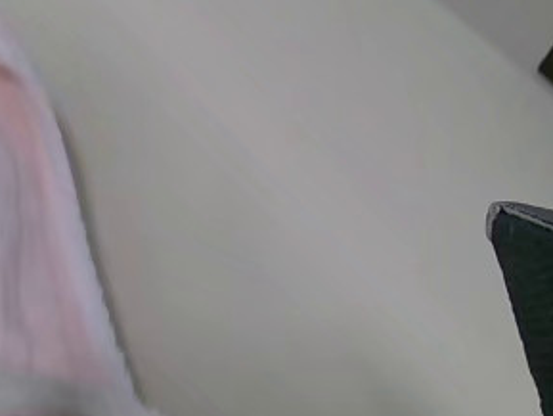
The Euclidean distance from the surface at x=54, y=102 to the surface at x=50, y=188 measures 0.052 meters.
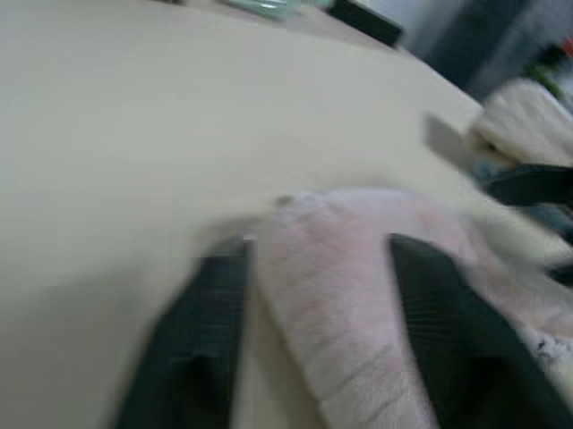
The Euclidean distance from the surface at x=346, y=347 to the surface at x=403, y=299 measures 0.036 meters.
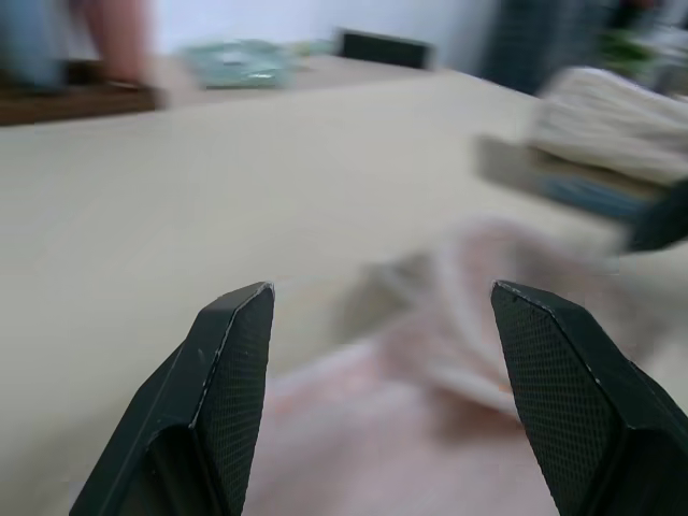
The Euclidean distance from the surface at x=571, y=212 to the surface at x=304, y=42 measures 0.594 meters.
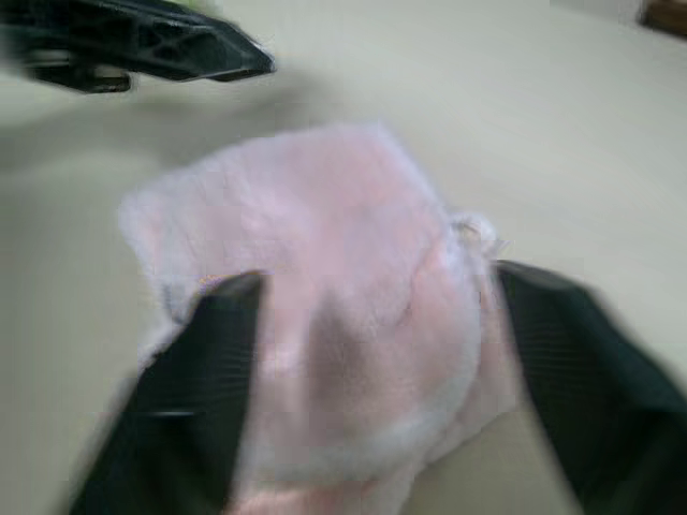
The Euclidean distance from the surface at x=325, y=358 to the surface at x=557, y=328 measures 0.064 meters.
